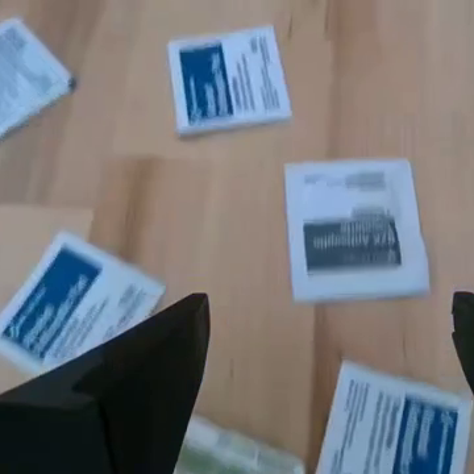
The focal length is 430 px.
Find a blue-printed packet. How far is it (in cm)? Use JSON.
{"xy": [86, 296], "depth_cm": 16.2}
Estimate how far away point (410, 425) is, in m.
0.150
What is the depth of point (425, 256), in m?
0.168
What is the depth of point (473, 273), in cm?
16.6
